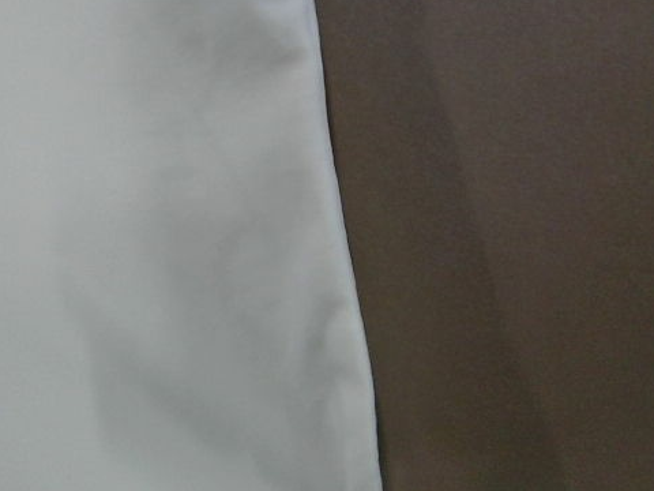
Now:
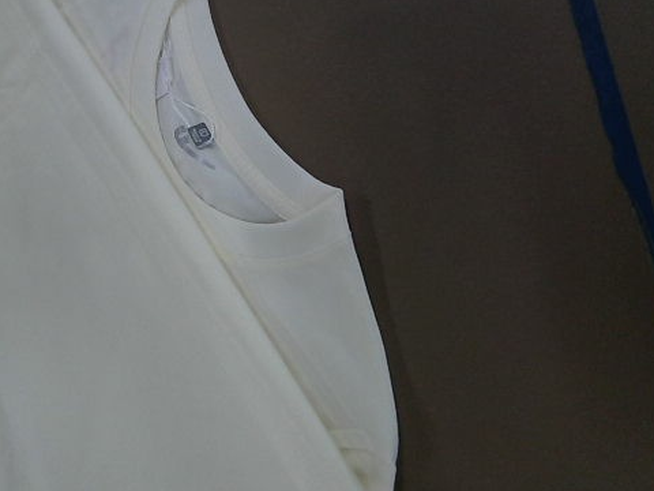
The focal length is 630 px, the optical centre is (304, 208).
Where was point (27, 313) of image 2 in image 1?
out of view
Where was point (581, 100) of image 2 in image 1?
out of view
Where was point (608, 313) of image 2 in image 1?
out of view
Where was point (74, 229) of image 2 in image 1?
out of view
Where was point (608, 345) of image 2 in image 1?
out of view
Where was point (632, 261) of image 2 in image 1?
out of view
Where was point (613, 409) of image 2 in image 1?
out of view
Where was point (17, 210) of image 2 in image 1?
out of view
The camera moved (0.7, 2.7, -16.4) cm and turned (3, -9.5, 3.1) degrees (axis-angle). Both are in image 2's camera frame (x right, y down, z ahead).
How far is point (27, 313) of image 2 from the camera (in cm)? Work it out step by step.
Same point in image 1: out of view, so can't triangulate
Depth by eye ≈ 43.1 cm
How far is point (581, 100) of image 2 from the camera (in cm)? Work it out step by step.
Same point in image 1: out of view, so can't triangulate
Depth by eye ≈ 28.3 cm
